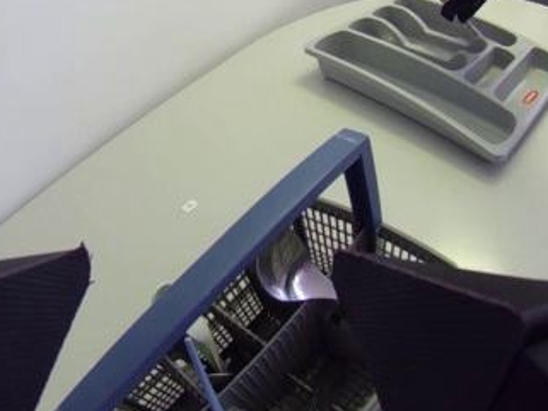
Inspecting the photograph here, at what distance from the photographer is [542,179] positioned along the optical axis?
38.3cm

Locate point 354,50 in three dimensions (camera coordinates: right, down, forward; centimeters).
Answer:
(14.2, -25.5, 60.5)

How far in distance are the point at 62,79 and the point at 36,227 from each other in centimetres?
25.2

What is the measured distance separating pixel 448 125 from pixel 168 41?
51.2 centimetres

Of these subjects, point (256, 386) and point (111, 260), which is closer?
point (256, 386)

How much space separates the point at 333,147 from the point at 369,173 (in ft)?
0.126

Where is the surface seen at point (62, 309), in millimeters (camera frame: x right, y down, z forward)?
(-49, 26, 80)

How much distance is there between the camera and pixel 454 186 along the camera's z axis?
16.33 inches

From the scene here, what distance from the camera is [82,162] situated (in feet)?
2.024

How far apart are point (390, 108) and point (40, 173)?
0.587 m

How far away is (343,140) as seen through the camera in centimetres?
19.7

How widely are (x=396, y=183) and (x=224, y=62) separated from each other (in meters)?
0.468

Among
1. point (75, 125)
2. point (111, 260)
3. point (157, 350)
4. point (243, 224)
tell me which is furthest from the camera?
point (75, 125)

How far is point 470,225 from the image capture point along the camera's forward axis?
377mm

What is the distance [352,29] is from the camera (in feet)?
1.932

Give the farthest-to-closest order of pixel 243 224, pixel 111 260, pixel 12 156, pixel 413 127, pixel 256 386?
1. pixel 12 156
2. pixel 413 127
3. pixel 111 260
4. pixel 256 386
5. pixel 243 224

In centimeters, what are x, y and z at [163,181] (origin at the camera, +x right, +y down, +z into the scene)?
(-15.8, -3.3, 53.7)

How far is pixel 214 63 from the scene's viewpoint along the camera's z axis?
748mm

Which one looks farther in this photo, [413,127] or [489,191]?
[413,127]

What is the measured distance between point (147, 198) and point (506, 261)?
454mm

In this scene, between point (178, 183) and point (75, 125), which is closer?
point (178, 183)

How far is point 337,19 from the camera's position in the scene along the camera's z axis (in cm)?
75.8

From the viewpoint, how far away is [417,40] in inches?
24.53
